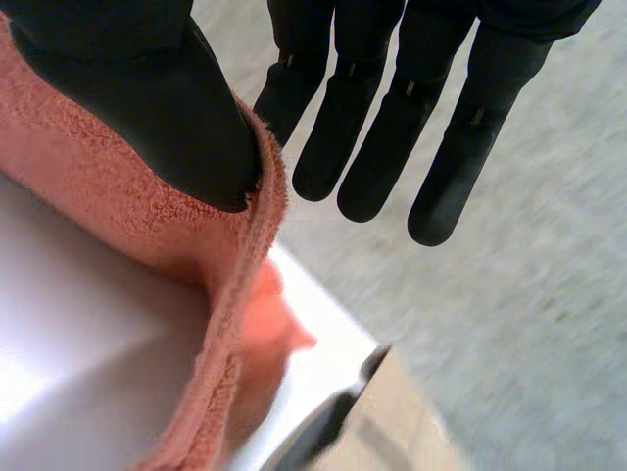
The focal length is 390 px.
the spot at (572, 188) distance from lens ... 48.0 cm
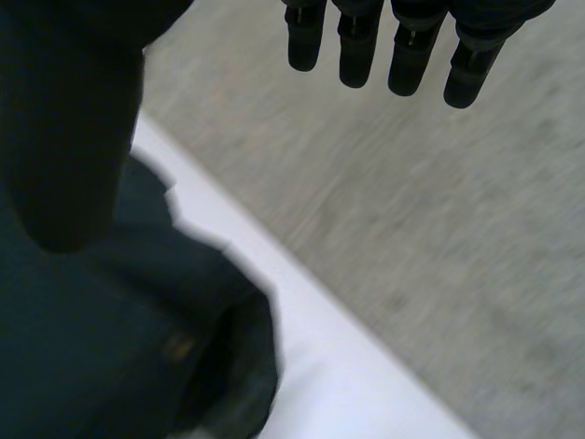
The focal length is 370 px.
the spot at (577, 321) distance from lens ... 48.6 cm
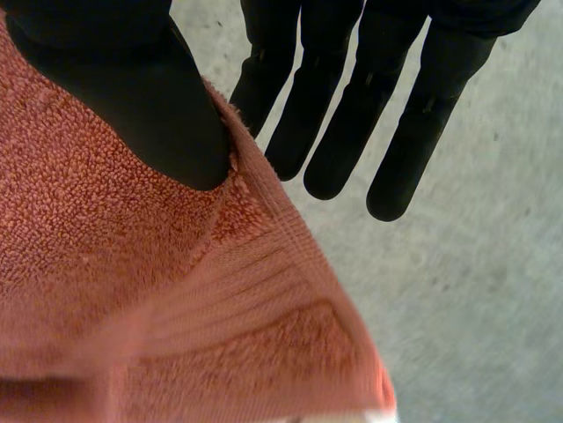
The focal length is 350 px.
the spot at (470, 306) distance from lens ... 59.6 cm
